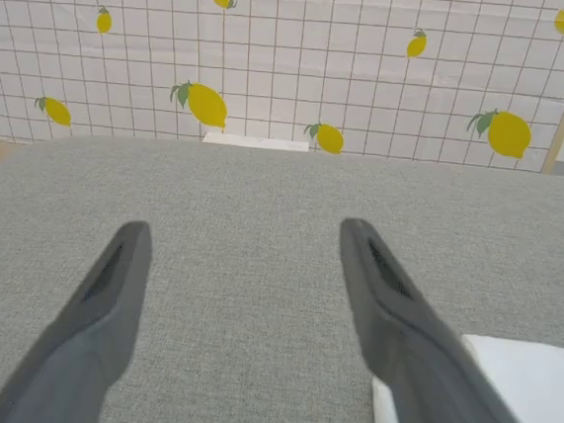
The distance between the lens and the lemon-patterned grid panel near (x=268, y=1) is 0.87 metres.
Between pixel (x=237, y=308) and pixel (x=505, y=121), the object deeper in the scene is pixel (x=505, y=121).
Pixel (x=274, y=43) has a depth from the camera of 0.92 metres.
